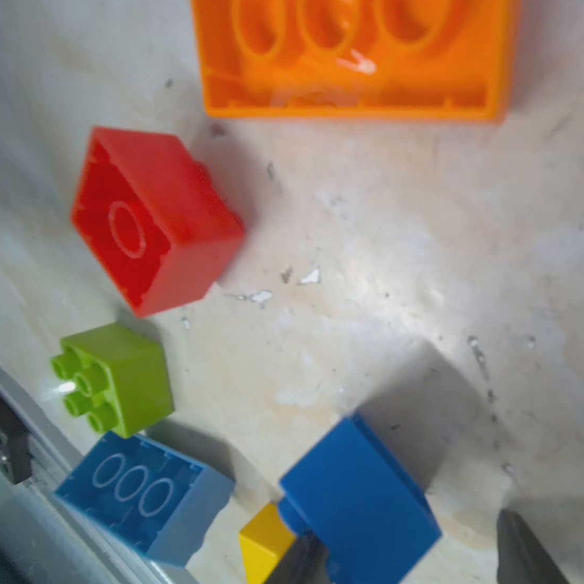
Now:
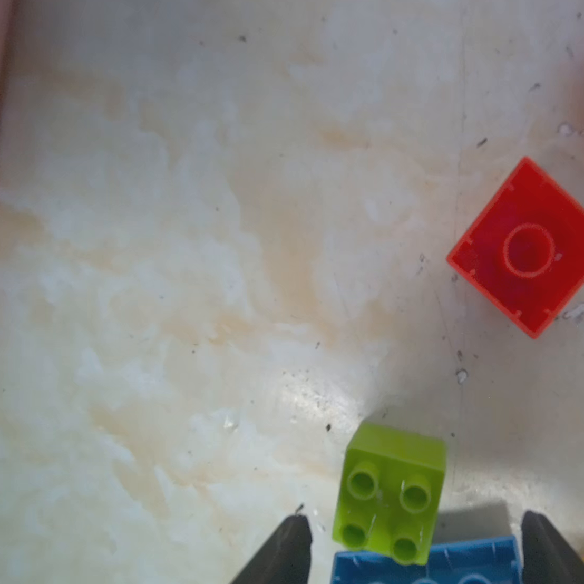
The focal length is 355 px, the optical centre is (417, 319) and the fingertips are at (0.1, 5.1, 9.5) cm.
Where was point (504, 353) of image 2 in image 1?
[211, 316]
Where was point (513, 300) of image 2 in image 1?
[123, 276]
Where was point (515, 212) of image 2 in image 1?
[109, 186]
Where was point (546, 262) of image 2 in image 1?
[140, 247]
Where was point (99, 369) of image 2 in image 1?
out of view
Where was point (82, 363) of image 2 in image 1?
out of view
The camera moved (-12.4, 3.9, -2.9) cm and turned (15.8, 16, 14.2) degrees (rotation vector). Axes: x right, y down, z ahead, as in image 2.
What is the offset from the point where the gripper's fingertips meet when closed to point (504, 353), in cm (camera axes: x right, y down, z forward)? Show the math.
In image 1: (211, 316)
Lens distortion: small
Corrected for the turn = (211, 316) rotated by (-15.8, -16, -14.2) degrees = (49, 512)
Disparity in x = 49 - 504 = -455 px
Pixels from centre = 49 - 417 = -368 px
Depth = (focal length * move right - pixels from centre * move ahead) / disparity = (355 * (-12.4) - (-368) * (-2.9)) / (-455) = (-4402 - 1067.2) / (-455) = -5469.2 / (-455) = 12.0 cm
Right of the camera = (x - centre x) * depth / focal length = (504 - 417) * 12.0 / 355 = 2.9 cm
Down from the camera = (y - centre y) * depth / focal length = (353 - 319) * 12.0 / 355 = 1.1 cm
Offset = (right, down, depth) - fingertips = (2.9, 1.1, 12.0) - (0.1, 5.1, 9.5) = (2.8, -4.0, 2.5) cm
Is that point where the fingertips would close? no
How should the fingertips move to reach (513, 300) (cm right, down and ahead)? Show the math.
In image 1: (123, 276)
Lens distortion: small
Corrected for the turn = (123, 276) rotated by (-15.8, -16, -14.2) degrees = (-110, 498)
Disparity in x = -110 - 513 = -623 px
Pixels from centre = -110 - 417 = -527 px
Depth = (focal length * move right - pixels from centre * move ahead) / disparity = (355 * (-12.4) - (-527) * (-2.9)) / (-623) = (-4402 - 1528.3) / (-623) = -5930.3 / (-623) = 9.5 cm
Right of the camera = (x - centre x) * depth / focal length = (513 - 417) * 9.5 / 355 = 2.6 cm
Down from the camera = (y - centre y) * depth / focal length = (300 - 319) * 9.5 / 355 = -0.5 cm
Offset = (right, down, depth) - fingertips = (2.6, -0.5, 9.5) - (0.1, 5.1, 9.5) = (2.5, -5.6, 0.0) cm
Is that point where the fingertips would close? no
